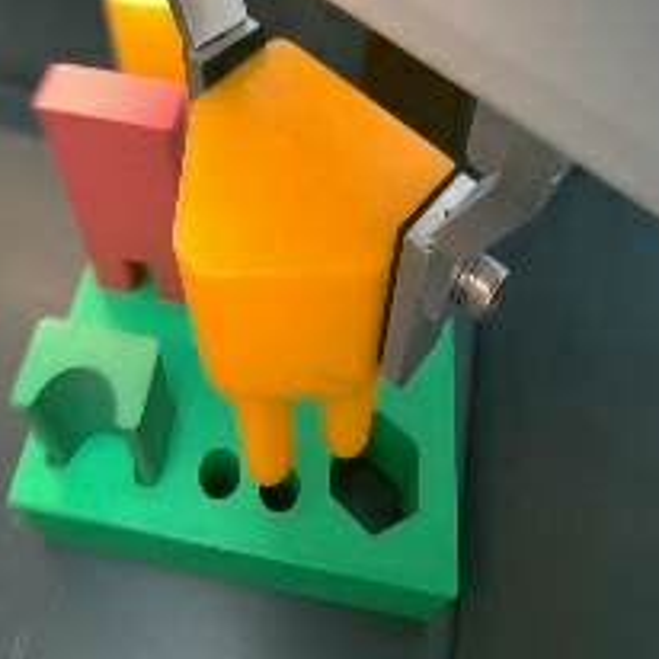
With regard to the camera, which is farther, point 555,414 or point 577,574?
point 555,414

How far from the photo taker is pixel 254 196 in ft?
0.389

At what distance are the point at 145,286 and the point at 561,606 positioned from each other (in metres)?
0.265

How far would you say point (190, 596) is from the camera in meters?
0.276

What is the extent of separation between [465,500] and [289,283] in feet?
0.815

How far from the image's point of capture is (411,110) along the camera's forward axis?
0.976 ft

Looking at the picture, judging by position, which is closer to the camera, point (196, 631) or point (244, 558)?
point (244, 558)

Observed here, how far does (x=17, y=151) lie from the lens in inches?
15.94

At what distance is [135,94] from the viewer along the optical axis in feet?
0.738

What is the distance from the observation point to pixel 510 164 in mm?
99

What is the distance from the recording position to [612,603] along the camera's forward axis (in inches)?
9.38

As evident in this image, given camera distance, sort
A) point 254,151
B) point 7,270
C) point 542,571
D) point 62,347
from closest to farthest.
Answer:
point 254,151
point 62,347
point 542,571
point 7,270

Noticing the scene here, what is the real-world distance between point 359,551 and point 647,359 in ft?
0.572

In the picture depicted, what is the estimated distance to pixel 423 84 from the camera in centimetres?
28.6

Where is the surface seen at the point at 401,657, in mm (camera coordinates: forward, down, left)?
(277, 138, -40)

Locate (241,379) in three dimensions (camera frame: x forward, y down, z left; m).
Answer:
(0.132, 0.010, 0.024)

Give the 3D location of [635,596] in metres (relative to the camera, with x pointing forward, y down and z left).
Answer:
(0.234, 0.092, -0.139)

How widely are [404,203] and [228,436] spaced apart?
0.582 ft

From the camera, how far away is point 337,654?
10.76 inches

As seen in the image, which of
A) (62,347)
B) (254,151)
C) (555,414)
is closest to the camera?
(254,151)

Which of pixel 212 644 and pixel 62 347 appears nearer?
pixel 62 347

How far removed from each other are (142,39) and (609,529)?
306 mm

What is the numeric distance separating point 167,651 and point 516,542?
0.652ft
